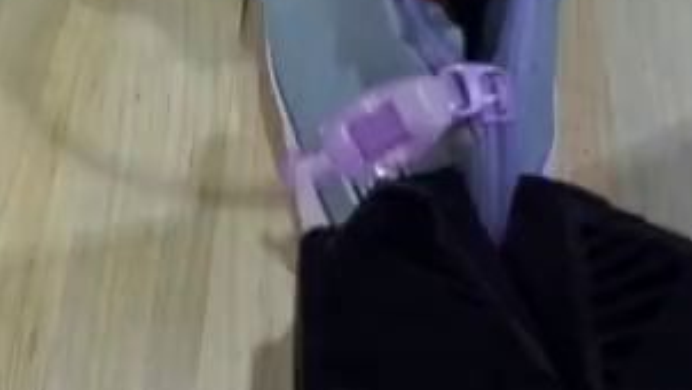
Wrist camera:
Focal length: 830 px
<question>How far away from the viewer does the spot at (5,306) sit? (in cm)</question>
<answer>It's 25.7cm away.</answer>
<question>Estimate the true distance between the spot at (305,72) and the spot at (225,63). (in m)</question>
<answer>0.084m or so.</answer>
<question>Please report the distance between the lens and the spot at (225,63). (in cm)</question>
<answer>30.0cm from the camera.</answer>
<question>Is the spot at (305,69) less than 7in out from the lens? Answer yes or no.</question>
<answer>No</answer>
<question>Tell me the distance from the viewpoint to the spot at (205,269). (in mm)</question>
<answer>268mm.</answer>
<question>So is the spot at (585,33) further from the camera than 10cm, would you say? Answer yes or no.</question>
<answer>Yes</answer>
